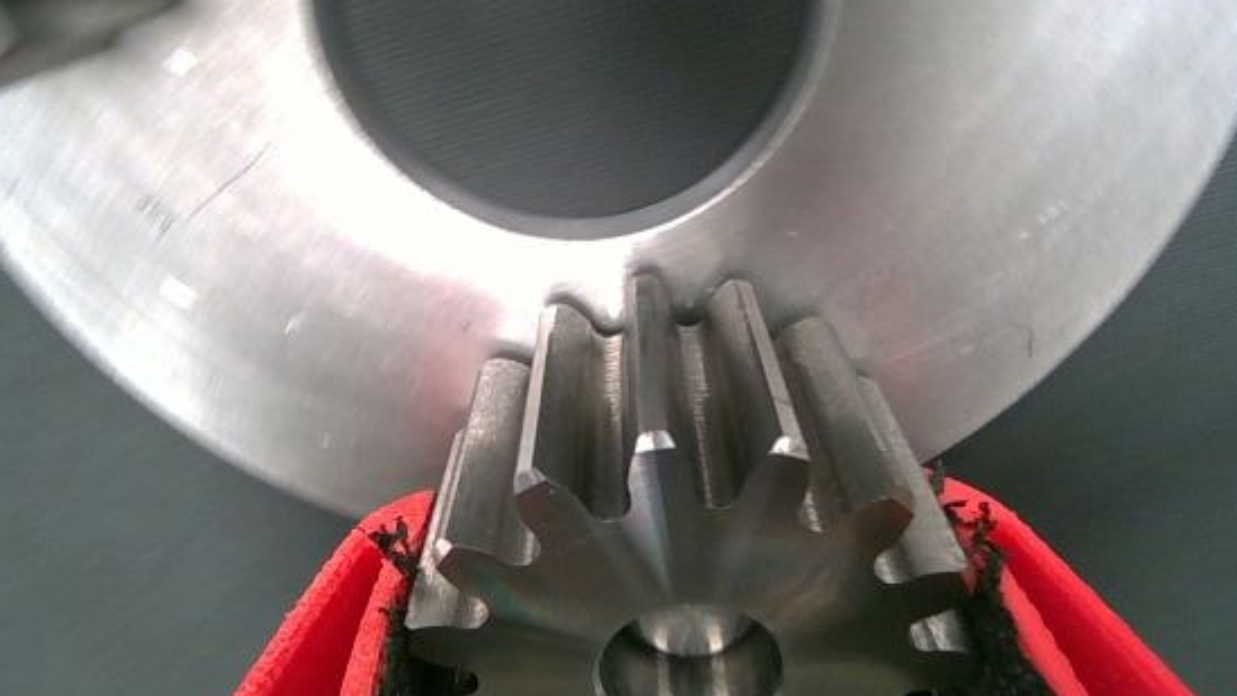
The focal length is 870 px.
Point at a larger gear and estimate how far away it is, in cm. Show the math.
Position in the image: (692, 566)
Opposite edges: (425, 557), (959, 547)
Size in pixels = √((959 - 425)² + (557 - 547)²) = 534 px
Actual size ≈ 4.5 cm
Depth = focal length · actual size / size in pixels = 870 · 4.5 / 534 = 7.3 cm
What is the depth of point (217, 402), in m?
0.100
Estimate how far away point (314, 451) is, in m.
0.102
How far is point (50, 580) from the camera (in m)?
0.122
